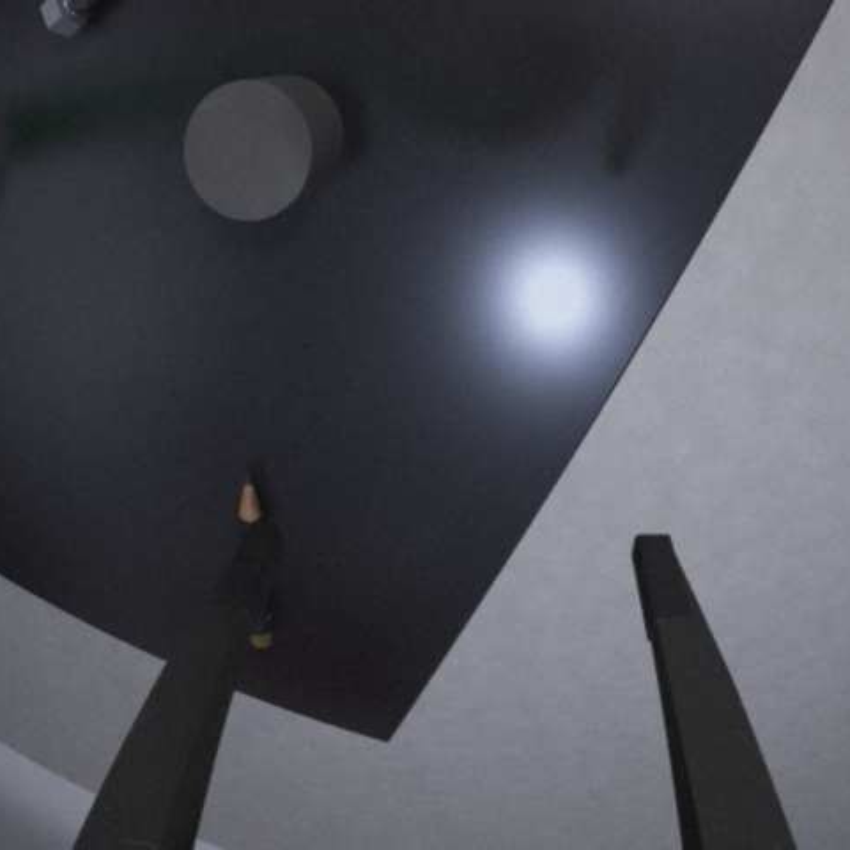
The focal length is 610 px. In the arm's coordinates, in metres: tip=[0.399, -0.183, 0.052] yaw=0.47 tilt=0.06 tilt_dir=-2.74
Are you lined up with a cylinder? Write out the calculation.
Cylinder: at (262, 144)
Where the gripper would land: (500, 302)
Gap right in the picture ≈ -0.072 m
Gap up in the picture ≈ 0.066 m
Picture right, in the arm's axes = (cos(yaw), sin(yaw)) = (cos(0.47), sin(0.47)) = (0.892, 0.453)
Picture up, in the arm's axes = (-sin(yaw), cos(yaw)) = (-0.453, 0.892)
Move = gap right × picture right + gap up × picture up = -0.072 × (0.892, 0.453) + 0.066 × (-0.453, 0.892) = (-0.094, 0.026) m
New position = tip + move = (0.399, -0.183) + (-0.094, 0.026) = (0.305, -0.157) m
Distance to move = √((-0.094)² + 0.026²) = 0.098 m
Lined up (within 0.02 m)? 0.098 ≥ 0.02, so no
